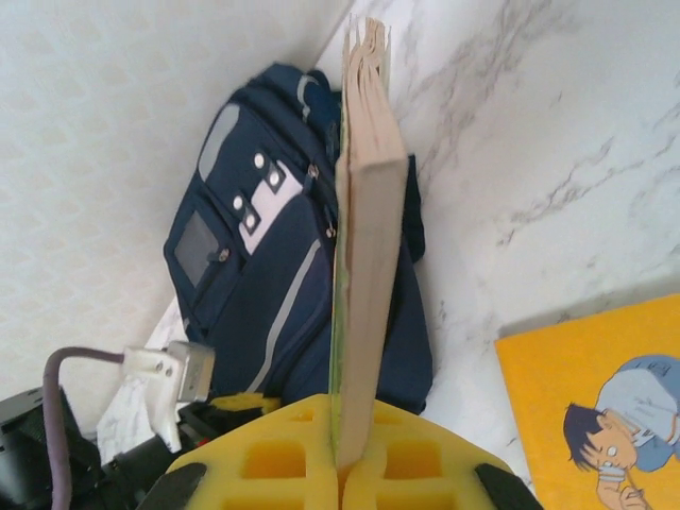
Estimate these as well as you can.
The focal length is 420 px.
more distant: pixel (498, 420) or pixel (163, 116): Pixel (163, 116)
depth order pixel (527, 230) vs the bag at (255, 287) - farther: The bag at (255, 287)
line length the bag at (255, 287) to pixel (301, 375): 11.5 cm
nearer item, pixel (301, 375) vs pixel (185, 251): Pixel (301, 375)
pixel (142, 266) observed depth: 65.7 cm
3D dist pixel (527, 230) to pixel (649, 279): 8.0 cm
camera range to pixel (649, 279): 24.1 cm
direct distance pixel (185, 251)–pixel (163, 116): 17.6 cm
